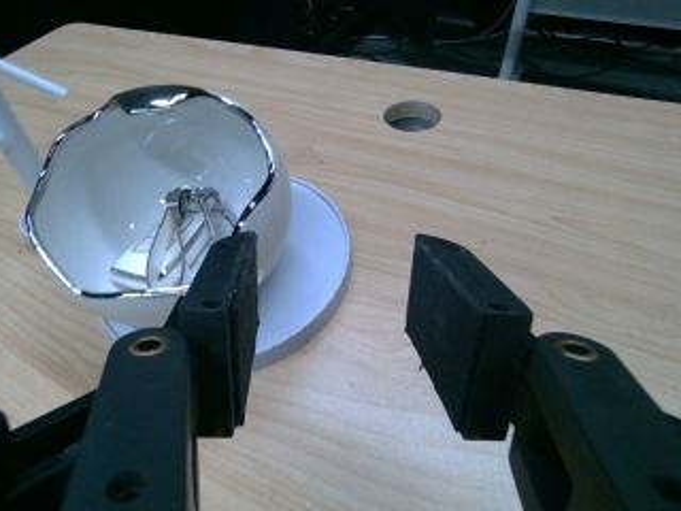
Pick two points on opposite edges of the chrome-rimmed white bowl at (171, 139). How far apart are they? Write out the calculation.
Actual span: about 12.7 cm
Edge pixels: (39, 253), (277, 149)
Apparent span = sqrt((277 - 39)^2 + (253 - 149)^2) = 260 px
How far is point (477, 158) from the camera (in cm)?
35.8
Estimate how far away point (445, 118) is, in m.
0.398
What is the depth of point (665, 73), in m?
1.493
